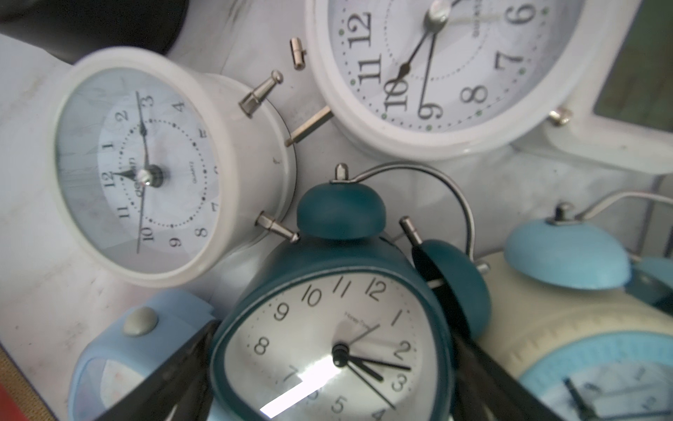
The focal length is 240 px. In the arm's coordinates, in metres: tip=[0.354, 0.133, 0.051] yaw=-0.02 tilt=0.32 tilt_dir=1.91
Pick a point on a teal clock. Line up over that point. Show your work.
Teal clock: pixel (328, 346)
Where the gripper would land: (330, 336)
Gap right in the picture: about 0.001 m
Gap up in the picture: about 0.004 m
Picture right, in the arm's axes = (cos(yaw), sin(yaw)) = (cos(-0.02), sin(-0.02)) = (1.000, -0.020)
Picture up, in the arm's axes = (-sin(yaw), cos(yaw)) = (0.020, 1.000)
Move = gap right * picture right + gap up * picture up = 0.001 * (1.000, -0.020) + 0.004 * (0.020, 1.000) = (0.001, 0.004) m
Goal = tip + move = (0.354, 0.133) + (0.001, 0.004) = (0.355, 0.137) m
Length of the move = sqrt(0.001^2 + 0.004^2) = 0.004 m
Already lined up (within 0.02 m)? 0.004 < 0.02, so yes
